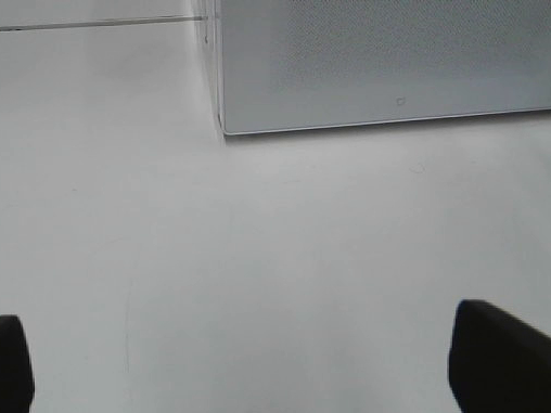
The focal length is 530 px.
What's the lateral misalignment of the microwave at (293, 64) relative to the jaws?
right by 5.1 centimeters

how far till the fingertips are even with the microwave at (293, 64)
39.2 centimeters

